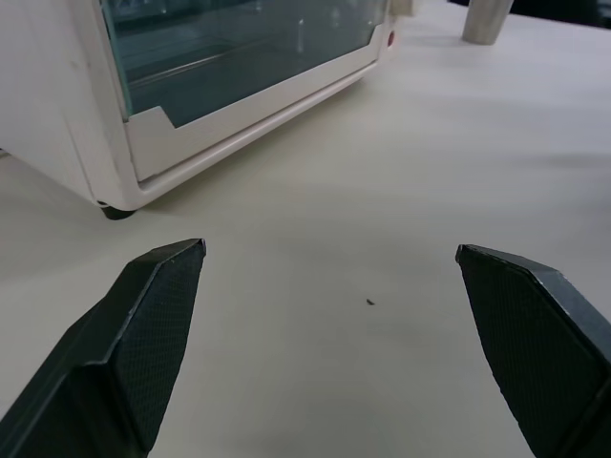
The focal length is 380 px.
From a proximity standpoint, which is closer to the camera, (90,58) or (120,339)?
(120,339)

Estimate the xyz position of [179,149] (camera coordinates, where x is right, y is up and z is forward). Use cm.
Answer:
(-6.7, 4.3, 20.0)

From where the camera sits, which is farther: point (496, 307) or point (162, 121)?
point (162, 121)

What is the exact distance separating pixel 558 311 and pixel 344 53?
0.283 metres

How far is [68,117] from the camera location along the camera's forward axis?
0.167 m

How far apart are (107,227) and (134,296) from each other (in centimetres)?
16.9

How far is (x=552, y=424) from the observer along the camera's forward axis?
65mm

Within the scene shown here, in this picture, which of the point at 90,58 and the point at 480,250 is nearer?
the point at 480,250

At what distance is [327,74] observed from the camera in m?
0.290

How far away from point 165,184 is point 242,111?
0.068m

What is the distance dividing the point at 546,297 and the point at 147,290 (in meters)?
0.073

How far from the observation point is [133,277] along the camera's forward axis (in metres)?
0.072

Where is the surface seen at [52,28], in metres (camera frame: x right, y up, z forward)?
(-0.094, 0.075, 0.137)

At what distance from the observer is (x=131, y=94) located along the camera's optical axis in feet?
0.551

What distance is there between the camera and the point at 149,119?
7.02 inches

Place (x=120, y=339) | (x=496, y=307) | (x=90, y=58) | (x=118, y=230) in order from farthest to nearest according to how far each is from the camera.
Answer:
(x=118, y=230), (x=90, y=58), (x=496, y=307), (x=120, y=339)

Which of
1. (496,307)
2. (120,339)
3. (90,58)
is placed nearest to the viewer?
(120,339)

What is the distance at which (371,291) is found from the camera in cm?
16.7

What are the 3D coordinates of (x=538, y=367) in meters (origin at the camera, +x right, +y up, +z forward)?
(0.043, -0.025, 0.068)

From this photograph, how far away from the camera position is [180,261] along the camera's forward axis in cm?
8.5

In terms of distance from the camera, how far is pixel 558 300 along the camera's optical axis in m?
0.068
